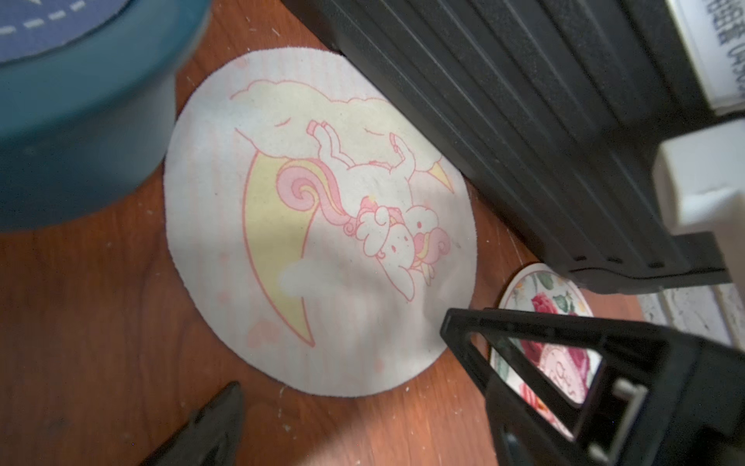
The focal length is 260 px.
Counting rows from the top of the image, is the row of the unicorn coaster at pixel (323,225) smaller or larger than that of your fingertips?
smaller
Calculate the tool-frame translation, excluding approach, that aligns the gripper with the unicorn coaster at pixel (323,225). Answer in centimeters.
2.2 cm left; 3.5 cm up
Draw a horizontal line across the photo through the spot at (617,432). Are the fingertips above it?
yes
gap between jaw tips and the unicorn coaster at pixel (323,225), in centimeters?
7.0 cm
